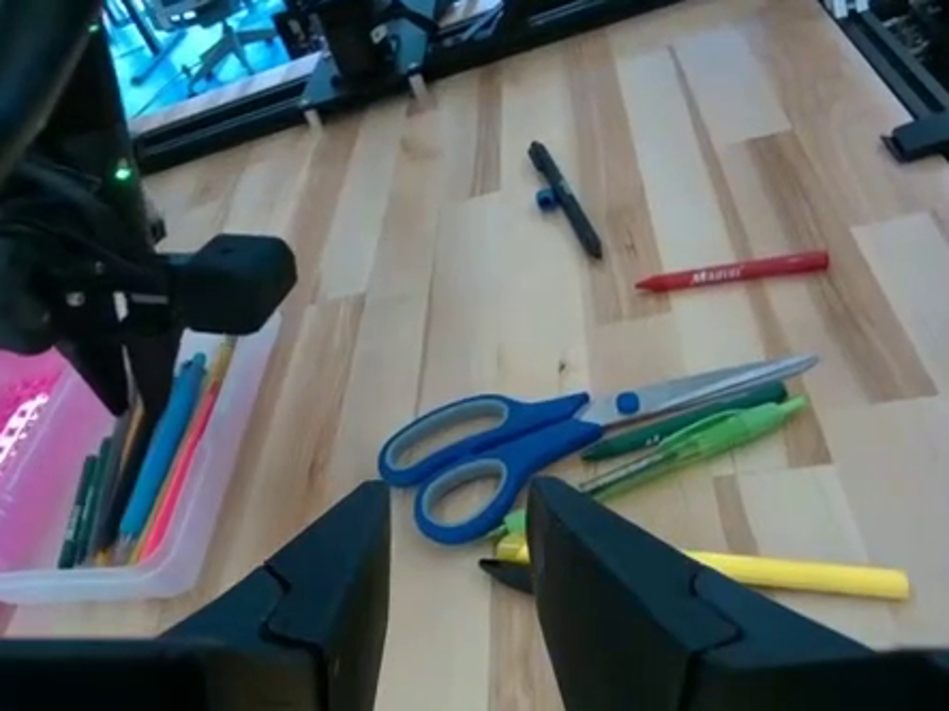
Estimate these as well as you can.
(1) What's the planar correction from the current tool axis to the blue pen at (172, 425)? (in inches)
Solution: The in-plane displacement from the gripper axis to the blue pen at (172, 425) amounts to 5.6 in to the left and 3.9 in down.
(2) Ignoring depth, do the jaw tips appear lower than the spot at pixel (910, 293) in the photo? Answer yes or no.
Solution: Yes.
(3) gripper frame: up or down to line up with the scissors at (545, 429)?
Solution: For pointing at the scissors at (545, 429), the required vertical shift in gripper coordinates is down.
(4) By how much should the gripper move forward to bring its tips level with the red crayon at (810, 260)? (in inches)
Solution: Ignoring sideways offset, the red crayon at (810, 260) is ahead of the fingertips along the gripper's axis by 9.3 in.
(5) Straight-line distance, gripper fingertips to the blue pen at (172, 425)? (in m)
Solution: The separation between the fingertips and the blue pen at (172, 425) measures 0.326 m.
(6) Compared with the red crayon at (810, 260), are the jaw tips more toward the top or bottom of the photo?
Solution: The jaw tips are nearer the bottom of the photo than the red crayon at (810, 260).
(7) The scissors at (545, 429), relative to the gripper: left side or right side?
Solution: The side of the gripper that the scissors at (545, 429) is on is the right.
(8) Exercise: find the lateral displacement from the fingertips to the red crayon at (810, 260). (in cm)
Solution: To be in line with the red crayon at (810, 260), the fingertips should slide 18.6 cm to the right.
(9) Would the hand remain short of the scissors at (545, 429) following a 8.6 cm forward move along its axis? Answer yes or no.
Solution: yes
